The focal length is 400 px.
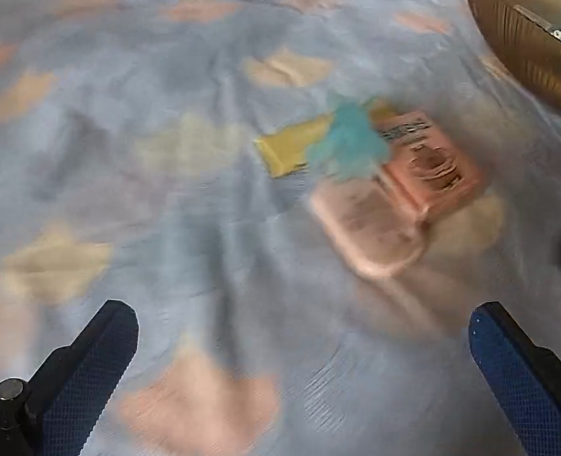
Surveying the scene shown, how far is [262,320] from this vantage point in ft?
0.491

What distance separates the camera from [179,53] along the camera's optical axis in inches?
9.06

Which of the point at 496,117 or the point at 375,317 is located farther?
the point at 496,117

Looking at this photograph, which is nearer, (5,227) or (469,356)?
(469,356)

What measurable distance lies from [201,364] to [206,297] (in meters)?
0.027

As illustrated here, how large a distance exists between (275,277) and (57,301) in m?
0.093

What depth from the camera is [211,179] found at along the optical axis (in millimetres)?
189

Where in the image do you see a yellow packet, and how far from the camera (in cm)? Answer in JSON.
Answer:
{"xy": [295, 147], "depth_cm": 18.8}

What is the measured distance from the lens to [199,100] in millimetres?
222

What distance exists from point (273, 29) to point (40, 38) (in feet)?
0.607

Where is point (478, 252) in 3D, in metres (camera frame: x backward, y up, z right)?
(-0.168, -0.013, 0.090)

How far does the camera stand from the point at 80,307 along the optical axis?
0.147 meters

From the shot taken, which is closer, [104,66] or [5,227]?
[5,227]

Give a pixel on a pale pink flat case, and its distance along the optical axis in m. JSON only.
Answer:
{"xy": [366, 225], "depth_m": 0.163}

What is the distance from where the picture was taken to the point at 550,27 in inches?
9.87

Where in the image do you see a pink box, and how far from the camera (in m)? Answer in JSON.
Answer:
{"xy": [432, 170], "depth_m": 0.171}

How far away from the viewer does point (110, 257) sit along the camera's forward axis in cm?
16.2

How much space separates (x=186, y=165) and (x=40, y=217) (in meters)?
0.079

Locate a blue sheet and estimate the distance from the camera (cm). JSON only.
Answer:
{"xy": [55, 157], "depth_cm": 19.0}

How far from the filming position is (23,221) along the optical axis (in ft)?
0.553

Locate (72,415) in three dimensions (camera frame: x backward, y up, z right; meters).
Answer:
(-0.071, -0.041, -0.044)
